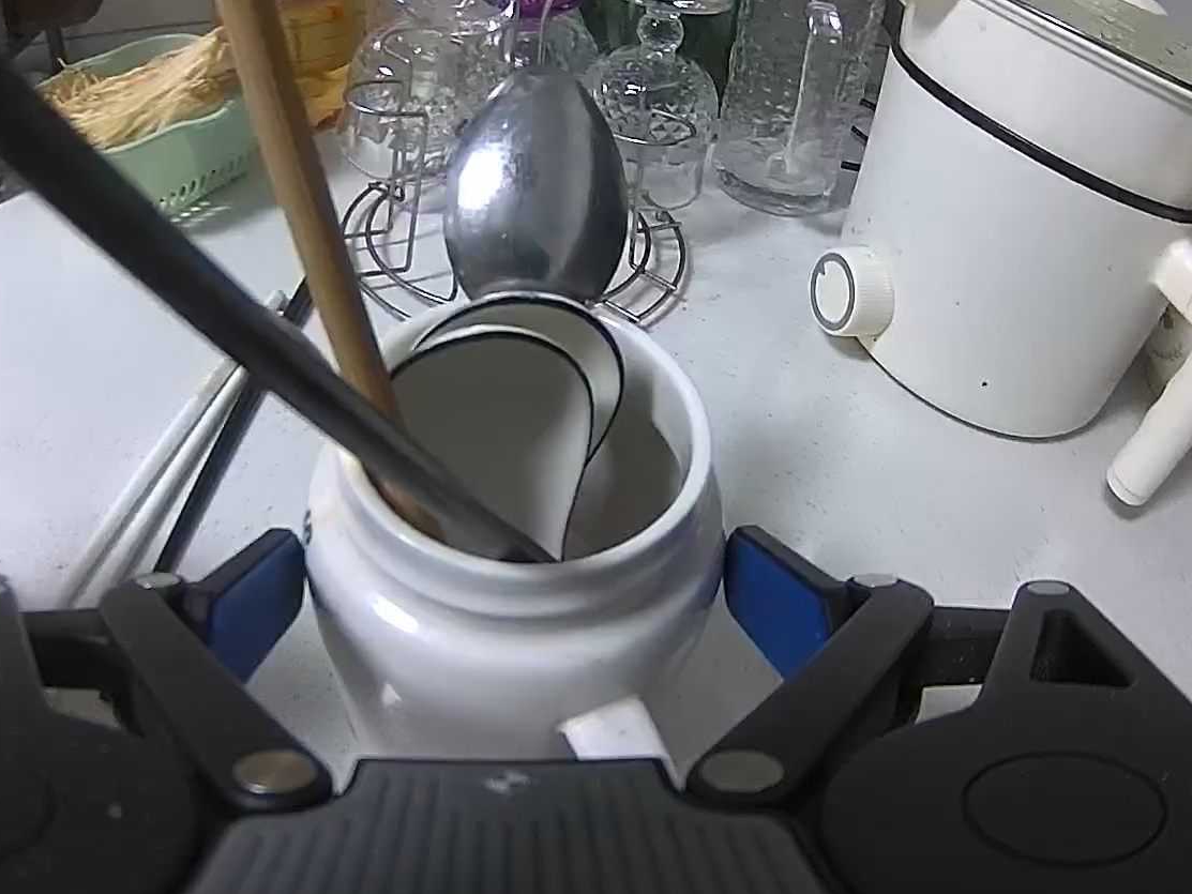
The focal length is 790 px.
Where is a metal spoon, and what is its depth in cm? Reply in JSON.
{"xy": [537, 214], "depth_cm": 14.7}
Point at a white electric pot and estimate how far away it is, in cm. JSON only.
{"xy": [1054, 147], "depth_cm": 22.6}
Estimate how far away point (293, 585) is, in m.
0.120
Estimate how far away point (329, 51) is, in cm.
45.0
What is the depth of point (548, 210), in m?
0.147
